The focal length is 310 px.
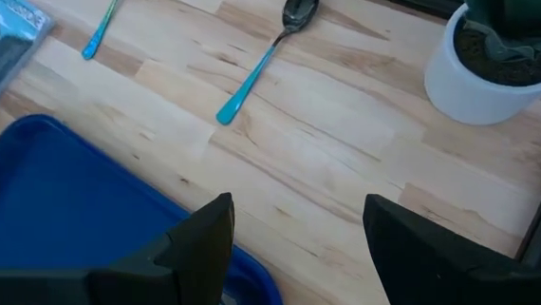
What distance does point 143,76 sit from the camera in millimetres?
421

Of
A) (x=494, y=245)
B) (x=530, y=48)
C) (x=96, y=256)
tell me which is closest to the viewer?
(x=530, y=48)

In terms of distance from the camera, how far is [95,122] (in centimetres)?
42.1

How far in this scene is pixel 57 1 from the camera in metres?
0.507

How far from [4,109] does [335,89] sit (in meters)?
0.491

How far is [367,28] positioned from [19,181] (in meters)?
0.499

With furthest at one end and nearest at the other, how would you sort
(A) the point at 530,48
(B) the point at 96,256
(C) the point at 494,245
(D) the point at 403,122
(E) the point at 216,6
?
(E) the point at 216,6, (B) the point at 96,256, (D) the point at 403,122, (C) the point at 494,245, (A) the point at 530,48

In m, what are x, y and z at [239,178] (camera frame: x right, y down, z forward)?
(-0.035, 0.029, 0.351)

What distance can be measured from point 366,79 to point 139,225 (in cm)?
31.2

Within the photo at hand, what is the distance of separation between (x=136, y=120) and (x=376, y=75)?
30.3 centimetres

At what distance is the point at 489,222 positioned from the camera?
28.1 centimetres

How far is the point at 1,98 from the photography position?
1.561ft

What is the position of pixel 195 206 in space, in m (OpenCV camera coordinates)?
(-0.087, 0.062, 0.355)

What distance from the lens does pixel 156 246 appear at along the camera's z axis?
69 mm

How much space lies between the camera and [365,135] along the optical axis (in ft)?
1.083

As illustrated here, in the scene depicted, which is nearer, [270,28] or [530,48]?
[530,48]

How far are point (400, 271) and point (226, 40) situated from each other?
38.1cm

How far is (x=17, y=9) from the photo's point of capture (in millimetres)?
512

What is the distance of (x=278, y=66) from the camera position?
1.236ft

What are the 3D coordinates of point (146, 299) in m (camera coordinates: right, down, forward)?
(-0.020, 0.023, 0.048)

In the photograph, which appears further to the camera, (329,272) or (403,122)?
(403,122)

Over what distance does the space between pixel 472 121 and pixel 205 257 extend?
31.6 cm

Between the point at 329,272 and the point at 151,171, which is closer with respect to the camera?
the point at 329,272
